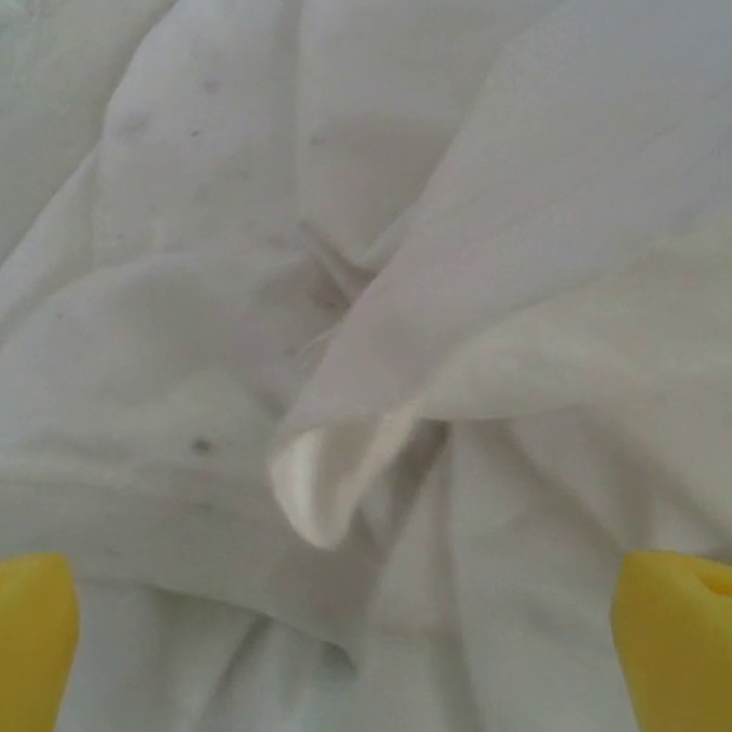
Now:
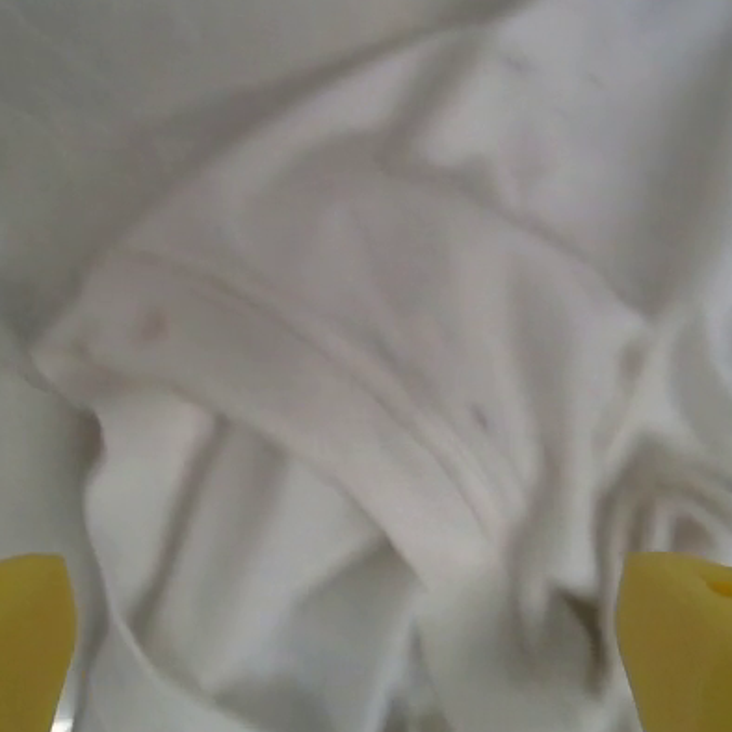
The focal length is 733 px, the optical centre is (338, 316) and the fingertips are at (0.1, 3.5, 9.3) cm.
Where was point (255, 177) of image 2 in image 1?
out of view
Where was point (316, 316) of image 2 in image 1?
[6, 455]
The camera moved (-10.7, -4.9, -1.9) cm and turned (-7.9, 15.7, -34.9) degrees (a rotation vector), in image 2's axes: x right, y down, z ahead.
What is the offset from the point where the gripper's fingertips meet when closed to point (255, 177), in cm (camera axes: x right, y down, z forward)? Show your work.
Match in image 1: out of view, so can't triangulate
Estimated depth ≈ 16.6 cm
Right of the camera = (x - centre x) * depth / focal length = (255 - 338) * 16.6 / 733 = -1.9 cm
Down from the camera = (y - centre y) * depth / focal length = (177 - 316) * 16.6 / 733 = -3.1 cm
From the fingertips = (right, down, depth) - fingertips = (-1.9, -3.1, 16.6) - (0.1, 3.5, 9.3) = (-2.0, -6.6, 7.3) cm
Would the fingertips close on that exact spot? no
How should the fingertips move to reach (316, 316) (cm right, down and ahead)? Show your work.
Match in image 1: (6, 455)
Lens distortion: small
Corrected for the turn = (6, 455) rotated by (7.9, -15.7, 34.9) degrees = (-261, 51)
Disparity in x = -261 - 316 = -577 px
Pixels from centre = -261 - 338 = -599 px
Depth = (focal length * move right - pixels from centre * move ahead) / disparity = (733 * (-10.7) - (-599) * (-1.9)) / (-577) = (-7843.1 - 1138.1) / (-577) = -8981.2 / (-577) = 15.6 cm
Right of the camera = (x - centre x) * depth / focal length = (316 - 338) * 15.6 / 733 = -0.5 cm
Down from the camera = (y - centre y) * depth / focal length = (316 - 316) * 15.6 / 733 = 0.0 cm
From the fingertips = (right, down, depth) - fingertips = (-0.5, 0.0, 15.6) - (0.1, 3.5, 9.3) = (-0.6, -3.5, 6.3) cm
Would the fingertips close on that exact spot? no
